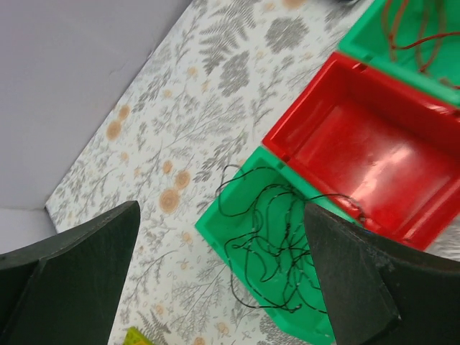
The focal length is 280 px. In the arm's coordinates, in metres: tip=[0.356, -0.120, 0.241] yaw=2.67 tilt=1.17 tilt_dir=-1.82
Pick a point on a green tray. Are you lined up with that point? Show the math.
Green tray: at (364, 43)
Spot straight below the gripper: (307, 229)
Offset right in the picture ≈ 0.083 m
Offset up in the picture ≈ 0.178 m
Picture right, in the arm's axes = (cos(yaw), sin(yaw)) = (cos(2.67), sin(2.67)) = (-0.891, 0.454)
Picture up, in the arm's axes = (-sin(yaw), cos(yaw)) = (-0.454, -0.891)
Move = offset right * picture right + offset up * picture up = 0.083 * (-0.891, 0.454) + 0.178 * (-0.454, -0.891) = (-0.155, -0.121) m
New position = tip + move = (0.356, -0.120) + (-0.155, -0.121) = (0.201, -0.241) m
Length of the move = sqrt((-0.155)^2 + (-0.121)^2) = 0.197 m
Lined up (within 0.02 m)? 0.197 >= 0.02, so no
